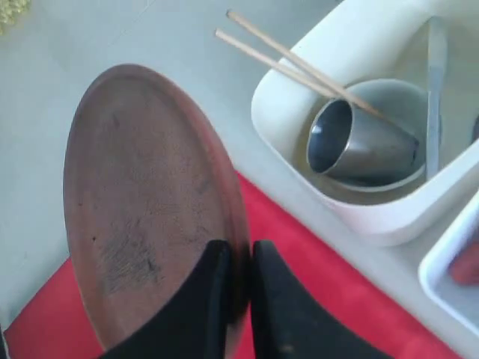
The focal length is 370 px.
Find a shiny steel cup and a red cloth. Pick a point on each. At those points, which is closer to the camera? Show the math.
Shiny steel cup: at (353, 145), depth ≈ 33.4 cm
Red cloth: at (52, 329), depth ≈ 48.4 cm
Comparison: 33.4 < 48.4
Closer: shiny steel cup
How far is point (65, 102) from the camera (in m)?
0.744
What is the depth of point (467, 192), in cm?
35.8
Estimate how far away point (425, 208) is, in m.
0.299
